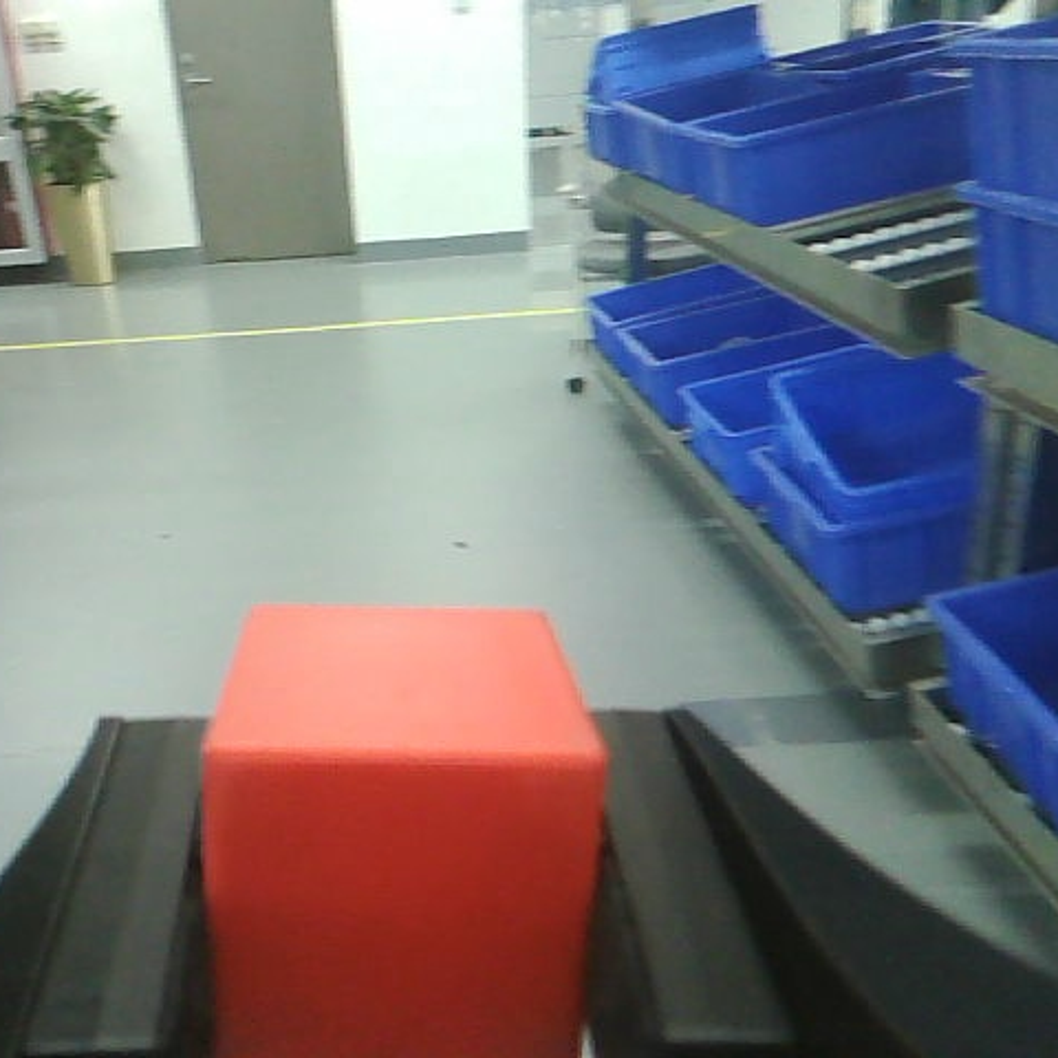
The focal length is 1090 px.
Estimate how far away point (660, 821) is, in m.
0.097
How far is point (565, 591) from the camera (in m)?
2.237
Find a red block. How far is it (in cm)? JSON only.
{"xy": [408, 761], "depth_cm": 9.4}
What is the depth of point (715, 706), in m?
1.834
